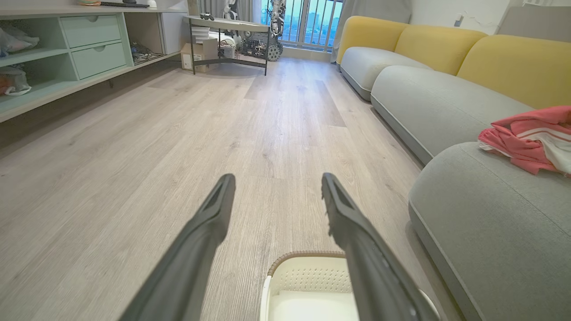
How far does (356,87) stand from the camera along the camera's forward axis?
202.0cm

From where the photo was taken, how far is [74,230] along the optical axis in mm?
602

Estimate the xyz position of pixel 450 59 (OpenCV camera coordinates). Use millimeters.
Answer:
(1317, -735, 1664)

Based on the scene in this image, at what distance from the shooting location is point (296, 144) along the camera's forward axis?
3.792 ft

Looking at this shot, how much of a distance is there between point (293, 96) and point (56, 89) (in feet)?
4.75

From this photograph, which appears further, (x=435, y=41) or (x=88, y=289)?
(x=435, y=41)

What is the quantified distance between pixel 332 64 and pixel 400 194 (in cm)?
283.6

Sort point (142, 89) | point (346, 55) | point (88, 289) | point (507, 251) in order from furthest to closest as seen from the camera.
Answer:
point (346, 55)
point (142, 89)
point (88, 289)
point (507, 251)

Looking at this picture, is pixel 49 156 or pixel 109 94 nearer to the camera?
pixel 49 156

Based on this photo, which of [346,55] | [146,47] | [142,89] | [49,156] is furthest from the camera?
[346,55]

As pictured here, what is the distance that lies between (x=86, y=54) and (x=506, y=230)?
1.73 m

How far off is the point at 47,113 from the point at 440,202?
1860 millimetres

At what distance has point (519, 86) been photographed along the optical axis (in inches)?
44.33

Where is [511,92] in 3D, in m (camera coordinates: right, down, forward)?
(1.299, -0.342, 1.172)

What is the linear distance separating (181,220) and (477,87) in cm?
160.4

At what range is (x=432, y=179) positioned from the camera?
23.78 inches

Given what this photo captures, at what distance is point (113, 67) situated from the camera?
1.29 metres

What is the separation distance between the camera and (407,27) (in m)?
2.45

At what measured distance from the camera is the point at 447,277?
51.8 centimetres

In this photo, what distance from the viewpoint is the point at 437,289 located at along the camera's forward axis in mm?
568

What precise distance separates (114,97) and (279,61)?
7.153ft

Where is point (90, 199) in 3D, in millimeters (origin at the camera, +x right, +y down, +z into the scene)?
(-642, 156, 701)

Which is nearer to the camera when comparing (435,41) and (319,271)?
(319,271)
